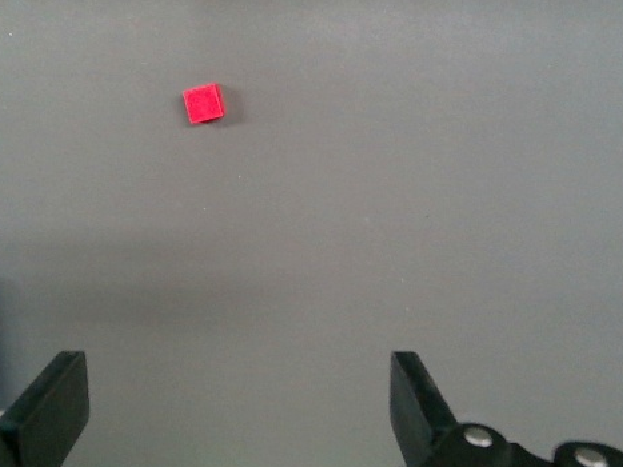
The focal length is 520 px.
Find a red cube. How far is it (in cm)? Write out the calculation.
Location: (203, 100)
Edge pixels: (187, 108), (222, 99)
Span in pixels = √((222 - 187)² + (108 - 99)²) = 36 px
True span ≈ 4.1 cm
Distance from the camera = focal length × true span / span in pixels = 520 × 4.1 / 36 = 59.2 cm
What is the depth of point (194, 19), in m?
0.571
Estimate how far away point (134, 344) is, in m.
0.638
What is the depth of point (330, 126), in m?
0.588
